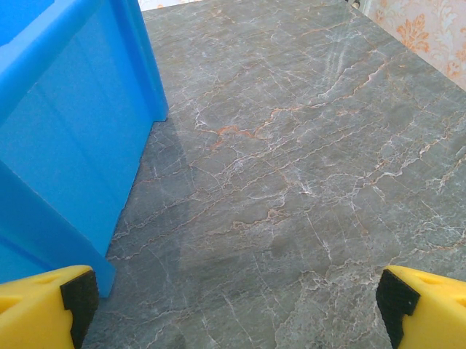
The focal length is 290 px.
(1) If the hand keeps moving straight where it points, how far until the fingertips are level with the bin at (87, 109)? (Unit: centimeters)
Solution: 6.9
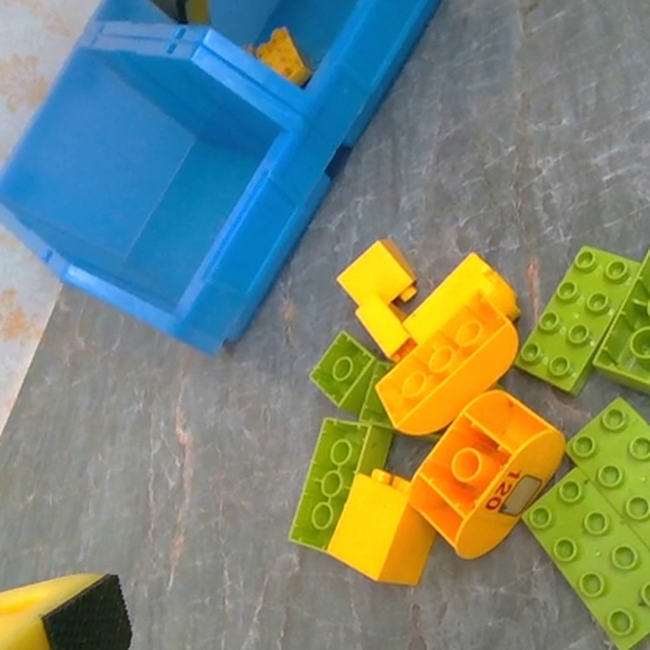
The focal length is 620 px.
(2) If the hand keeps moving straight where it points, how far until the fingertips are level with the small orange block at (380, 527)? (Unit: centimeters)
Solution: 14.0
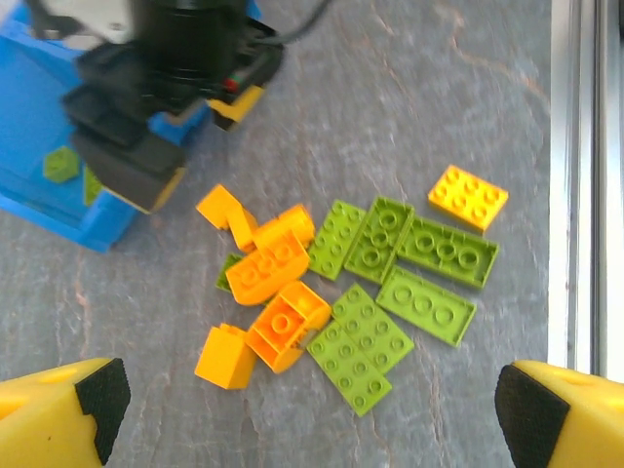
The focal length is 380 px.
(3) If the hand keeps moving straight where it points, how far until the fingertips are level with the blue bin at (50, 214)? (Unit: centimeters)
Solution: 25.4
